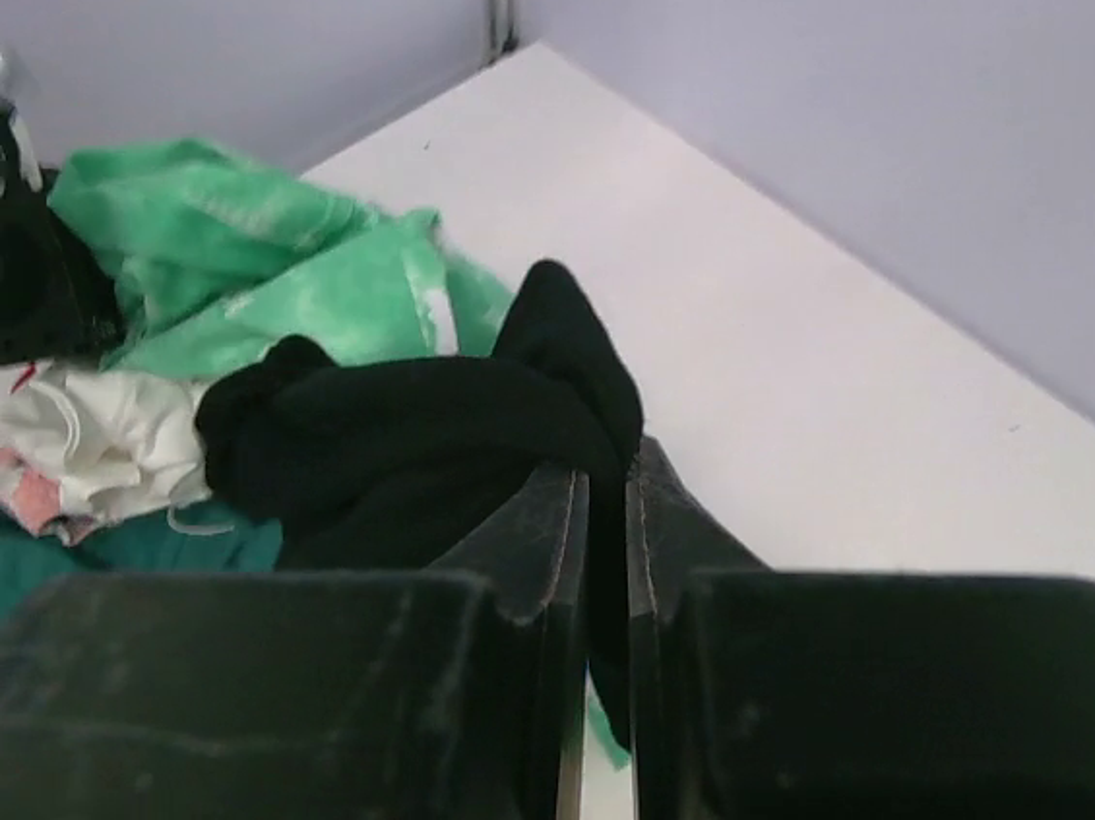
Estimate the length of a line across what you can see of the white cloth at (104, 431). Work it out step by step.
Real span ≈ 8.5 cm
Endpoints: (104, 373), (104, 524)
Apparent span = 524 - 373 = 151 px
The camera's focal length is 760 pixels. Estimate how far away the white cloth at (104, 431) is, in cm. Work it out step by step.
Depth = focal length * real span / apparent span = 760 * 8.5 / 151 = 42.8 cm
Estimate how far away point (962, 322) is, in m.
0.710
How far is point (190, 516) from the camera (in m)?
0.472
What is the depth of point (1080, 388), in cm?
66.6
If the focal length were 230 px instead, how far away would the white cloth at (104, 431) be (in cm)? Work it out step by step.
Depth = focal length * real span / apparent span = 230 * 8.5 / 151 = 12.9 cm
